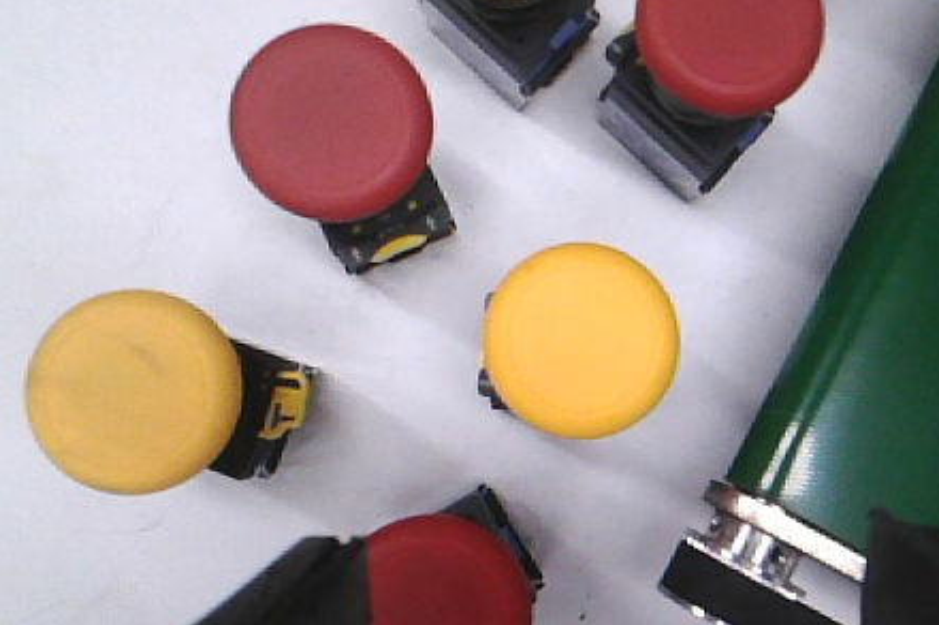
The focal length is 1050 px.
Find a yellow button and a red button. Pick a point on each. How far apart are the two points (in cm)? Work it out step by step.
Yellow button: at (135, 378), depth: about 19.8 cm
Red button: at (329, 118), depth: about 20.4 cm
Difference across the image: about 6.1 cm
Depth difference = 20.4 - 19.8 = 0.6 cm
Total distance = sqrt(difference across the image^2 + depth difference^2) = sqrt(6.1^2 + 0.6^2) = 6.1 cm
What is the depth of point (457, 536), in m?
0.20
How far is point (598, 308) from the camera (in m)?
0.20
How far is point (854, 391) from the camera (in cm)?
21.5
